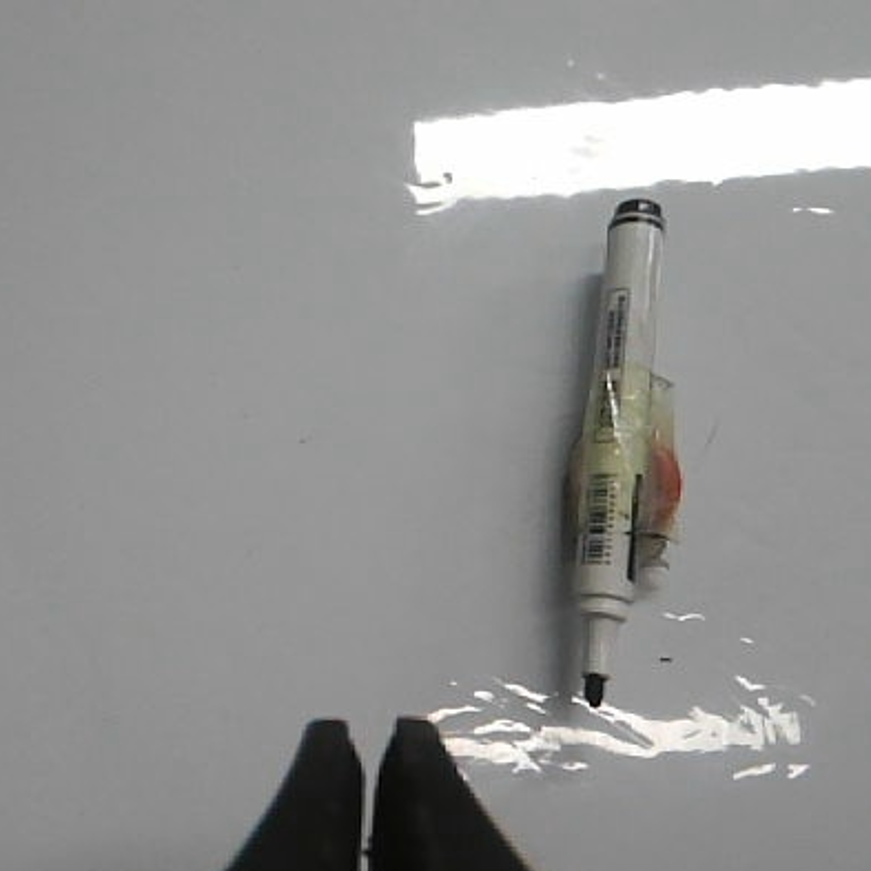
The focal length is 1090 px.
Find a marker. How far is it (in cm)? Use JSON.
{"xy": [621, 382], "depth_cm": 28.4}
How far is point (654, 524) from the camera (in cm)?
28.4
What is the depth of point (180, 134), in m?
0.33
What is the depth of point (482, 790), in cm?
27.9
